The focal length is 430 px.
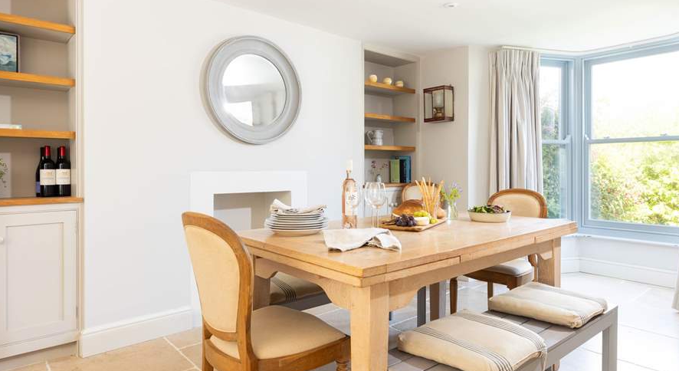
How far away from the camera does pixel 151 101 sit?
296 cm

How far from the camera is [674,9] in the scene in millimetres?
3407

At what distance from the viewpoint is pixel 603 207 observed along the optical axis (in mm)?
4636

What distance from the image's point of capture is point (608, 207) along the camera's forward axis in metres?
4.60

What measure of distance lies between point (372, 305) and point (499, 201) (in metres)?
2.16

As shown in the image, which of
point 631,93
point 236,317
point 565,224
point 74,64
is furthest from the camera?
point 631,93

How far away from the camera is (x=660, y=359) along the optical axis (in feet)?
8.12

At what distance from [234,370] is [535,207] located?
2.32 meters

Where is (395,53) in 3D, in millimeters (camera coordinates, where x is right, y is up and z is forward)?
(578, 1358, 4575)

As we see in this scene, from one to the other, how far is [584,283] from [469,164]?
1.64 meters

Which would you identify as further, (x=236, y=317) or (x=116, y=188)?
(x=116, y=188)

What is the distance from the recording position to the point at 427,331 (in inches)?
60.7

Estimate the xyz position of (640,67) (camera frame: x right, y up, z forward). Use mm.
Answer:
(3032, 1184, 4404)

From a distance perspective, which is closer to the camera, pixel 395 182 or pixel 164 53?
pixel 164 53

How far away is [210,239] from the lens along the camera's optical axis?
1411 millimetres

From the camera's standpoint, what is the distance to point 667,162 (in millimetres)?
4191

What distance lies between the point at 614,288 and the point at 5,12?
5221 mm

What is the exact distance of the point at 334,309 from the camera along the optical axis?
138 inches

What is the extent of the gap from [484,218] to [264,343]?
1431 millimetres

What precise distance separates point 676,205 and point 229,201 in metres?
4.19

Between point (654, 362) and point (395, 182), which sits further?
point (395, 182)

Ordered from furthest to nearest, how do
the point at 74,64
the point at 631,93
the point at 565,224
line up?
the point at 631,93 → the point at 74,64 → the point at 565,224

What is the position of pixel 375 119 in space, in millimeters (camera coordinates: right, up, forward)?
(375, 677, 4593)
